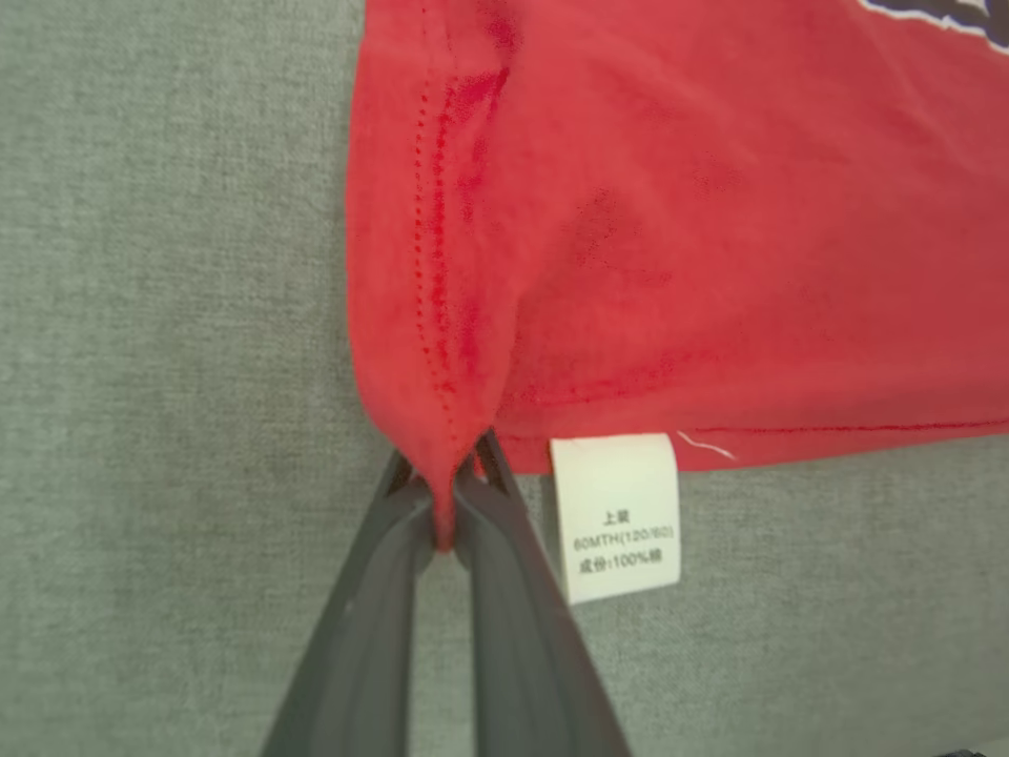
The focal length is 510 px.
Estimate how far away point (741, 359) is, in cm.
11.4
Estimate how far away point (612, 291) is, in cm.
10.9
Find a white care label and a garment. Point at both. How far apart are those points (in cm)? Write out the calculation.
White care label: pixel (615, 471), depth ≈ 10.3 cm
Garment: pixel (732, 219), depth ≈ 11.7 cm
Offset in the image plane ≈ 6.5 cm
Depth offset = 11.7 − 10.3 = 1.4 cm
Distance = √(offset in the image plane² + depth offset²) = √(6.5² + 1.4²) = 6.6 cm
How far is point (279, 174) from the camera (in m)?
0.096
